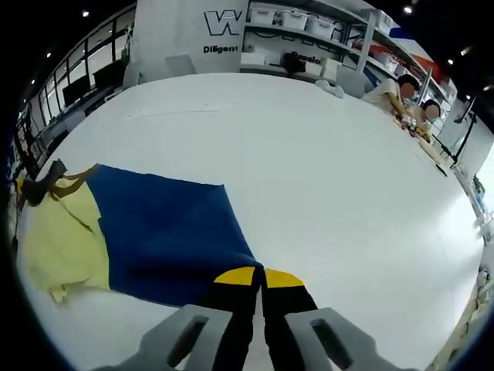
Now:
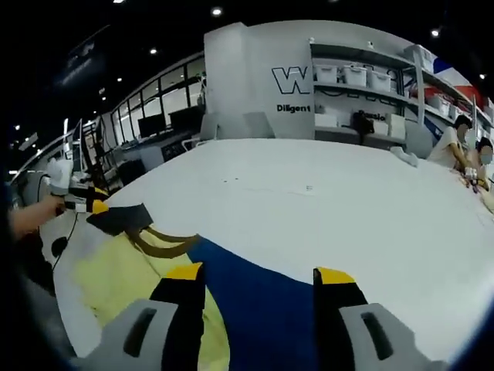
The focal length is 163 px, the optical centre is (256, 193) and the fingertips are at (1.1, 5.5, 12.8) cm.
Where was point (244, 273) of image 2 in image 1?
[139, 186]
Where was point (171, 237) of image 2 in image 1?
[77, 175]
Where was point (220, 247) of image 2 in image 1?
[116, 169]
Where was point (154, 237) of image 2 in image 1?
[65, 180]
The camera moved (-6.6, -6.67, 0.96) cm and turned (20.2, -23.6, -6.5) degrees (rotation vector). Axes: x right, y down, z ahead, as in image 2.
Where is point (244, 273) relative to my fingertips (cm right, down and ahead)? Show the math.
Match in image 1: (139, 186)
Lens distortion: too large to triangulate
Depth by eye ~ 19.8 cm
Right of the camera ~ -1.6 cm
Down from the camera ~ 10.7 cm
From the fingertips = (right, down, depth) - fingertips = (-1.6, 10.7, 19.8) - (1.1, 5.5, 12.8) = (-2.7, 5.2, 7.0) cm
If I closed now, would that point be between the fingertips? no
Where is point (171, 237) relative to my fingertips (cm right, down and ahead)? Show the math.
Match in image 1: (77, 175)
Lens distortion: too large to triangulate
Depth by eye ~ 26.1 cm
Right of the camera ~ -15.4 cm
Down from the camera ~ 8.0 cm
From the fingertips = (right, down, depth) - fingertips = (-15.4, 8.0, 26.1) - (1.1, 5.5, 12.8) = (-16.5, 2.5, 13.3) cm
If I closed now, would that point be between the fingertips? no
